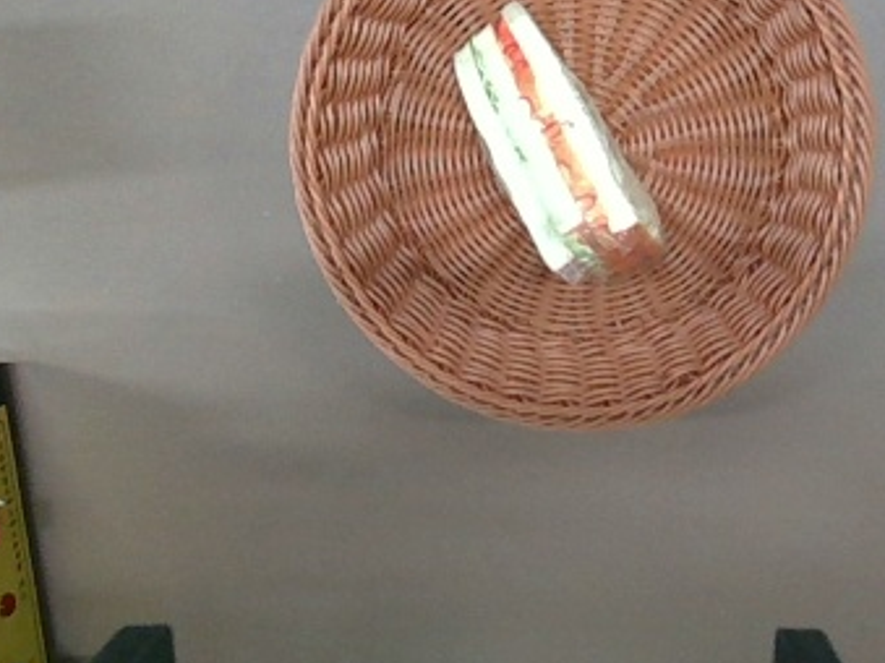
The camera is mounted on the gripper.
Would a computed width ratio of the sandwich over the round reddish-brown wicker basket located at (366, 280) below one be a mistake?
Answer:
No
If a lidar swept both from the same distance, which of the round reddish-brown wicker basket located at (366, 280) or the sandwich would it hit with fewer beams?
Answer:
The sandwich
